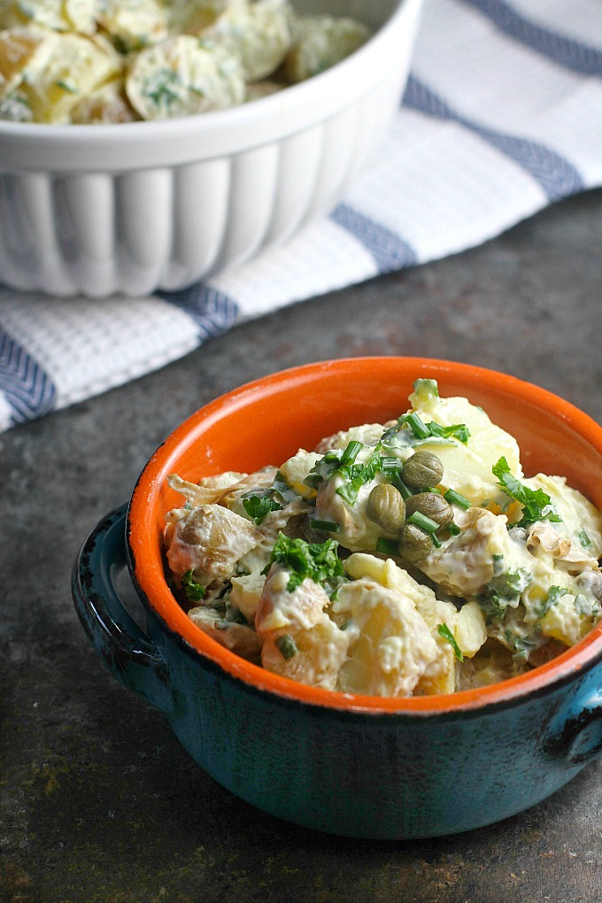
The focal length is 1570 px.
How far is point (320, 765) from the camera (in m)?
0.33
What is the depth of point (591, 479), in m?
0.39
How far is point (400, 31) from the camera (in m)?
0.52
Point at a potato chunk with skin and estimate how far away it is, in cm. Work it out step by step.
Position in the image: (425, 610)
Endpoints: (360, 551), (454, 687)
Size in the image = √((454 − 360)² + (687 − 551)²) = 165 px
Physical size ≈ 3.6 cm
Depth = focal length × physical size ÷ size in the image = 1570 × 3.6 ÷ 165 = 34.3 cm
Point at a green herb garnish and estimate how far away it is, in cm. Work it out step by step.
Position in the image: (308, 560)
Endpoints: (272, 551), (342, 570)
Size in the image = √((342 − 272)² + (570 − 551)²) = 73 px
Physical size ≈ 1.6 cm
Depth = focal length × physical size ÷ size in the image = 1570 × 1.6 ÷ 73 = 34.4 cm
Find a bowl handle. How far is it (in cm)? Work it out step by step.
Position in the image: (114, 615)
Endpoints: (91, 532), (165, 713)
Size in the image = √((165 − 91)² + (713 − 532)²) = 196 px
Physical size ≈ 4.5 cm
Depth = focal length × physical size ÷ size in the image = 1570 × 4.5 ÷ 196 = 36.0 cm
